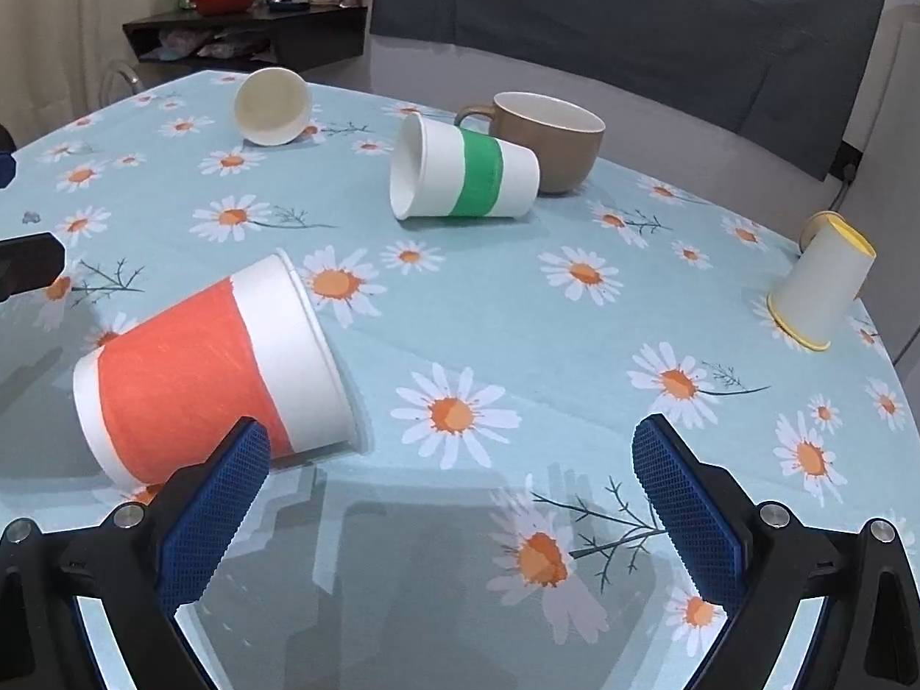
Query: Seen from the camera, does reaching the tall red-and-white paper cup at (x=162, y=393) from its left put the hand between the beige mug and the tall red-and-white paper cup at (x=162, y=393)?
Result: no
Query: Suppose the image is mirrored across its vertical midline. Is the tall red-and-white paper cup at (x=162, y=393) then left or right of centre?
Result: right
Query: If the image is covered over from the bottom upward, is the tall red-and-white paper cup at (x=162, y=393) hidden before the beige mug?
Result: yes
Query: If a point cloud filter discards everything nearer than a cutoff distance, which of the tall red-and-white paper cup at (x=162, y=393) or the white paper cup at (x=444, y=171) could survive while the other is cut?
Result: the white paper cup
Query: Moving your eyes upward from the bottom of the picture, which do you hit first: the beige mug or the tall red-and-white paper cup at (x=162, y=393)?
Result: the tall red-and-white paper cup
